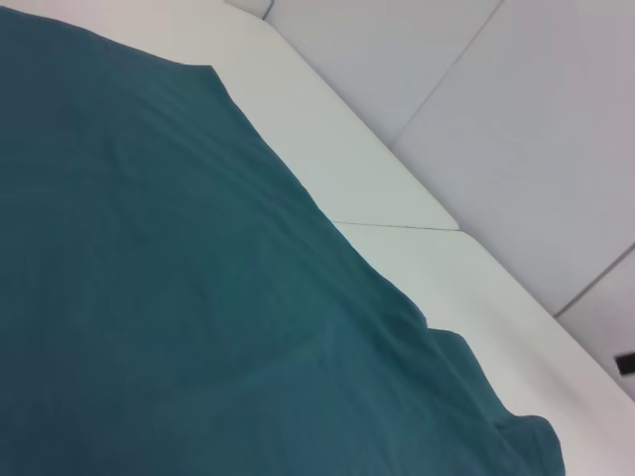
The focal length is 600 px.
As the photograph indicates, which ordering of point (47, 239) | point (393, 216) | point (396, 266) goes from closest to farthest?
point (47, 239) → point (396, 266) → point (393, 216)

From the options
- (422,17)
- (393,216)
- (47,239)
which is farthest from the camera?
(422,17)

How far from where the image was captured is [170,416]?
13.01 inches

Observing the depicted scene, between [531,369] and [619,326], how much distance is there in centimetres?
21.4

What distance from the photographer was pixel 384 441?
1.389 ft

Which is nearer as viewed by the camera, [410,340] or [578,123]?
[410,340]

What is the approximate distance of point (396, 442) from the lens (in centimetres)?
43.0

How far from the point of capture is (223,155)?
2.007 ft

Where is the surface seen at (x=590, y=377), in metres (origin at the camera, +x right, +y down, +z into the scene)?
(0.348, 0.168, 0.759)

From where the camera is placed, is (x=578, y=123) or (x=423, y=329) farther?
(x=578, y=123)

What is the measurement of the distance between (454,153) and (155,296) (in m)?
0.663

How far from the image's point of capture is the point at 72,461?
280 millimetres

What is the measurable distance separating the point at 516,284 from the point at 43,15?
0.682 meters

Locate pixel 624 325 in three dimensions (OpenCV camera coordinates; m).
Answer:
(0.411, 0.110, 0.800)

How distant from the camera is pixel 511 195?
89.2 cm

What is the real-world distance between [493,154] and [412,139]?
0.463ft

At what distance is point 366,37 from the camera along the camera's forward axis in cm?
103.5

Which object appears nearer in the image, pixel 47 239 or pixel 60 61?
pixel 47 239

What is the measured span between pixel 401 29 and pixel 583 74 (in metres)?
0.303

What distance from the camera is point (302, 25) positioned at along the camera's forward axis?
1115 millimetres

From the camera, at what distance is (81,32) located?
61.8 centimetres

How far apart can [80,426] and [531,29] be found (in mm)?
814

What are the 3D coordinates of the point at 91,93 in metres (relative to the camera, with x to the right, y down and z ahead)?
(-0.195, -0.133, 0.545)
